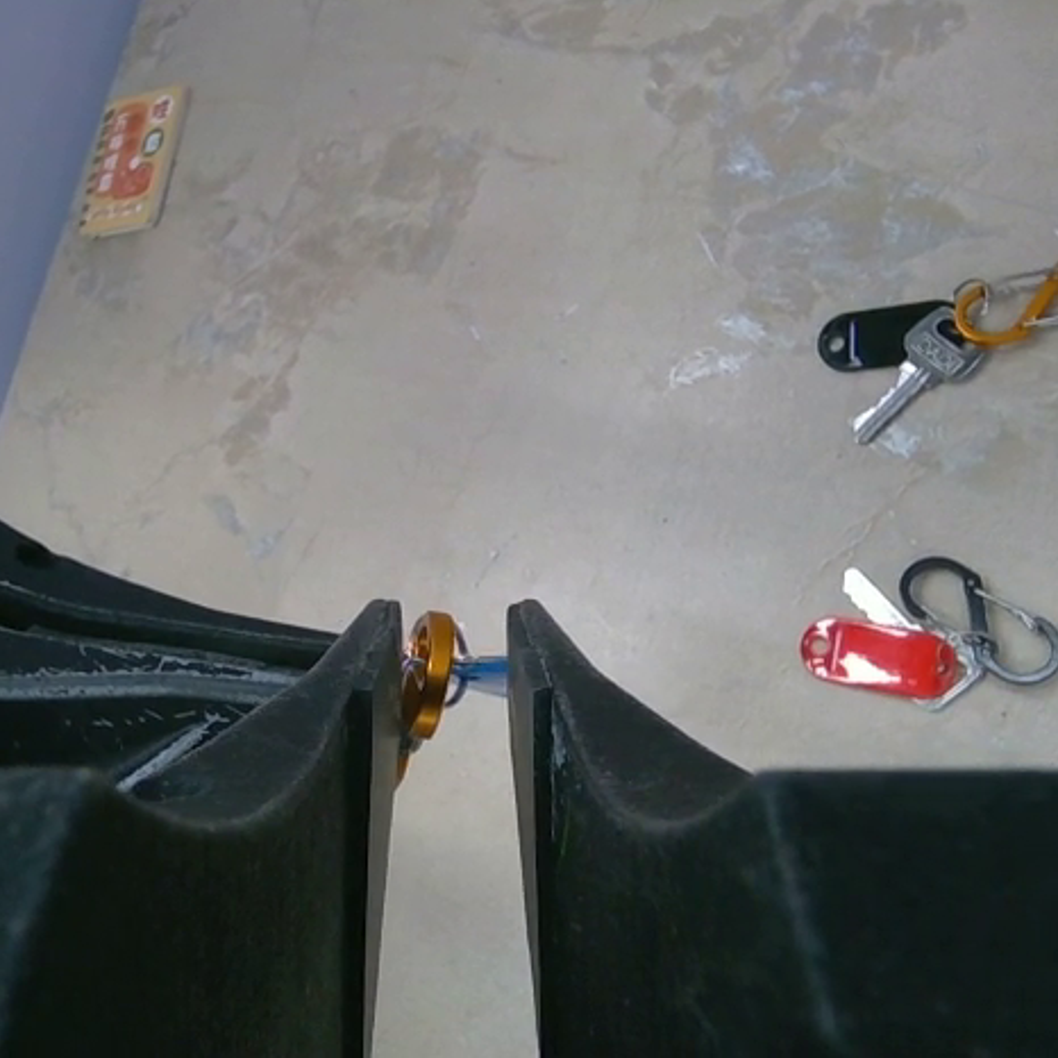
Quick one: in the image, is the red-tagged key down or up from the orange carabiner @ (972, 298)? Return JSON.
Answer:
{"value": "down"}
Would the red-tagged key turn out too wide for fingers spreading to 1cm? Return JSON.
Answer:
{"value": true}
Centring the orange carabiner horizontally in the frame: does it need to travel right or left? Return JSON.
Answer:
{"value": "left"}
